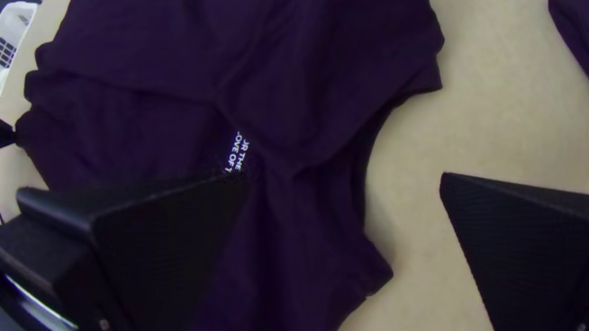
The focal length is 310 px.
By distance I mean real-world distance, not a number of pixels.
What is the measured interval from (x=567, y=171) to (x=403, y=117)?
185mm

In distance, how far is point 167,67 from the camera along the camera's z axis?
321 millimetres

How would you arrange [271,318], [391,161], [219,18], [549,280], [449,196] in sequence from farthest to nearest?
[219,18]
[391,161]
[271,318]
[449,196]
[549,280]

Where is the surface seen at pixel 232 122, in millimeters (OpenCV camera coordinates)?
(-59, -39, 287)

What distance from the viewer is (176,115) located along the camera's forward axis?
1.005ft

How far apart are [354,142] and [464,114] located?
0.109 meters

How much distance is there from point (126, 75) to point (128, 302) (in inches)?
13.88

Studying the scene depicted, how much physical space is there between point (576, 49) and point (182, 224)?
0.394m

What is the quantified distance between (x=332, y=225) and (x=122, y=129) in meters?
0.256

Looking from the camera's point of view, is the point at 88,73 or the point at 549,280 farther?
the point at 88,73

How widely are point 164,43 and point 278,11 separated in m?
0.149

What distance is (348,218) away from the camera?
246mm

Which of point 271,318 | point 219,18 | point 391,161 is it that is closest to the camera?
point 271,318

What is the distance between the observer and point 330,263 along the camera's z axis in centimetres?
24.3

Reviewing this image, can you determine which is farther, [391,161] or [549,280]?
[391,161]

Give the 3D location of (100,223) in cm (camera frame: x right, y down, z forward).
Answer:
(-3.7, 1.3, 4.9)

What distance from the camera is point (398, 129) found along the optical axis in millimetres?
266

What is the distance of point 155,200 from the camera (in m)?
0.064

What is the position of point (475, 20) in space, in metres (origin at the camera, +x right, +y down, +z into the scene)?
(0.193, -0.151, 0.262)

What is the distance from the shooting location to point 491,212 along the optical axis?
0.070m

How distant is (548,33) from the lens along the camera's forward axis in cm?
23.9

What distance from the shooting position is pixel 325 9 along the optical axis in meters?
0.229

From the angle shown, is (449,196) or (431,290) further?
(431,290)
